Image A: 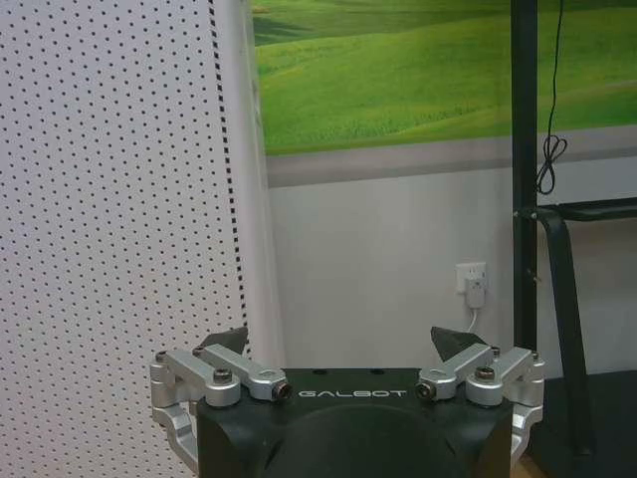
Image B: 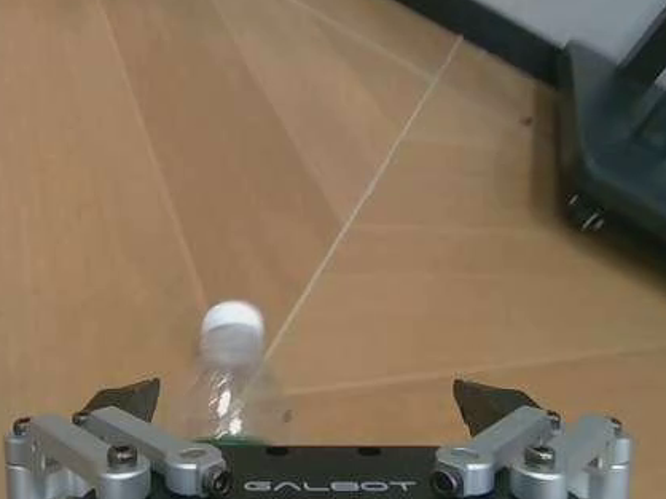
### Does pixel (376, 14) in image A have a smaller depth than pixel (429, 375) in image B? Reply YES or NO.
NO

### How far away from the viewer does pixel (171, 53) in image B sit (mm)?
576 mm

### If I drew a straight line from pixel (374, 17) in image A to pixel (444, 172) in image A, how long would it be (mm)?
441 mm

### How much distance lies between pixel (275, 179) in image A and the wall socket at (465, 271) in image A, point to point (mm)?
586 mm

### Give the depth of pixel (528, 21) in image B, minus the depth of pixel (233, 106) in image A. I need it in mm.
425 mm

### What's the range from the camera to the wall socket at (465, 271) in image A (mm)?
1102 mm

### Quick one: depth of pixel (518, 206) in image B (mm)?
652 mm

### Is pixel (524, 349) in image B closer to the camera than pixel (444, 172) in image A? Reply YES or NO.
YES

